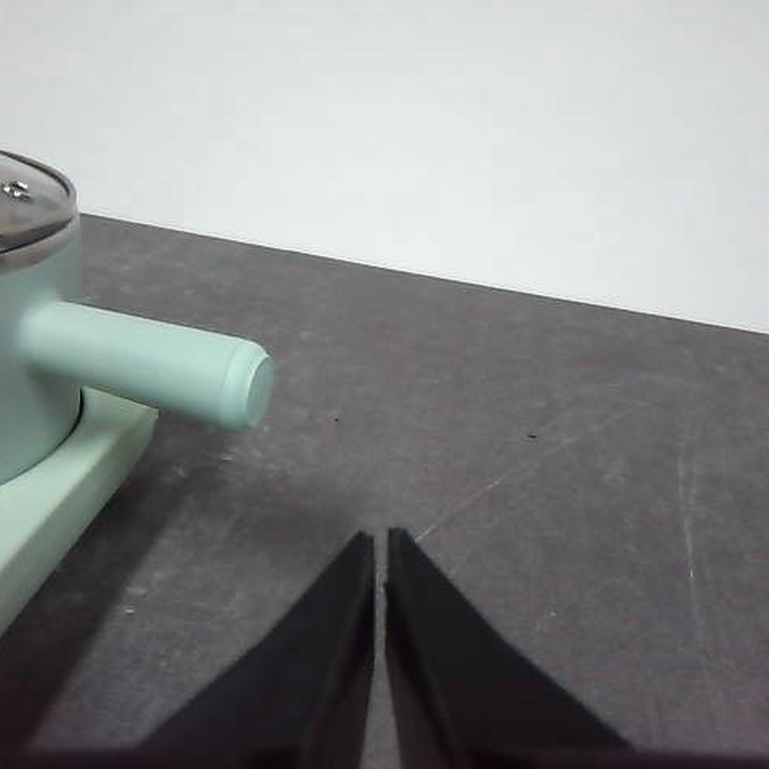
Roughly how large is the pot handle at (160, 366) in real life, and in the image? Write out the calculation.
True span ≈ 8.5 cm
Edges: (21, 335), (269, 391)
Apparent span = sqrt((269 - 21)^2 + (391 - 335)^2) = 254 px
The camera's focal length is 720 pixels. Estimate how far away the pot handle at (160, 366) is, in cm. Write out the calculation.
Depth = focal length * true span / apparent span = 720 * 8.5 / 254 = 24.1 cm
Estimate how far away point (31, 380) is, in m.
0.258
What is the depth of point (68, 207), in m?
0.266
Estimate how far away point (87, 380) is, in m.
0.246
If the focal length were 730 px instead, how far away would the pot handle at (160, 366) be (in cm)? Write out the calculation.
Depth = focal length * true span / apparent span = 730 * 8.5 / 254 = 24.4 cm
